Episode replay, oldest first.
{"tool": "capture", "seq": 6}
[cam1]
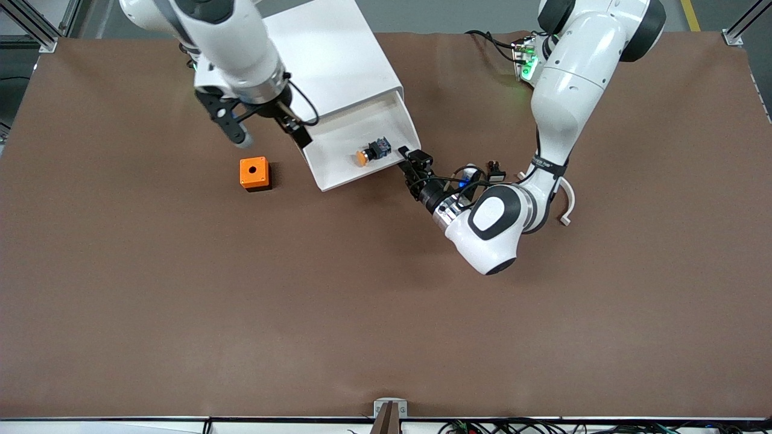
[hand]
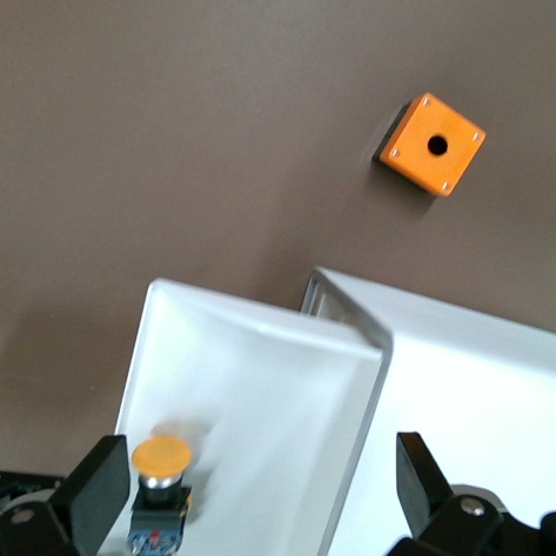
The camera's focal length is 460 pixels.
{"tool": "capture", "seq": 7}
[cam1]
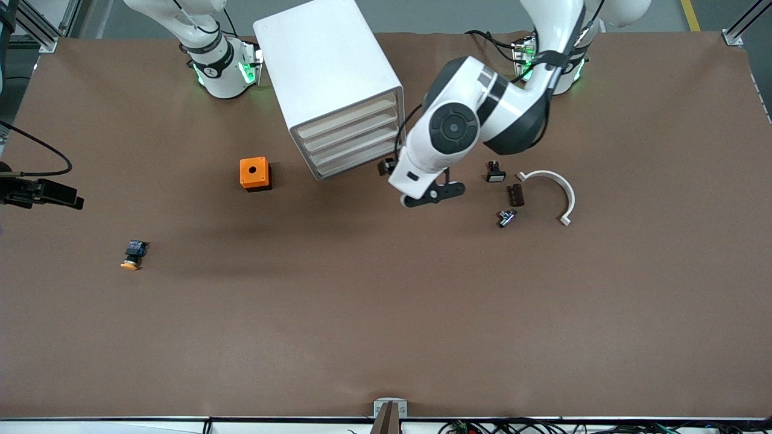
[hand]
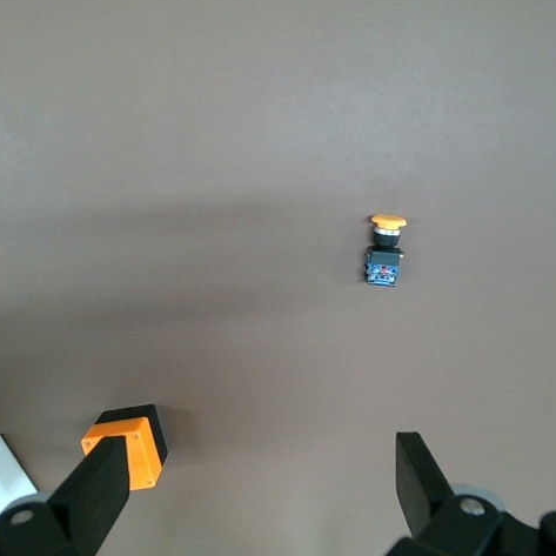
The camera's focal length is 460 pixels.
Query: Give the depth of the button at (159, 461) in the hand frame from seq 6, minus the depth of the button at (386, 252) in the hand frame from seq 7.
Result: -21.5 cm
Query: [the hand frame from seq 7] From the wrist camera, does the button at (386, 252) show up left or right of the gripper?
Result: right
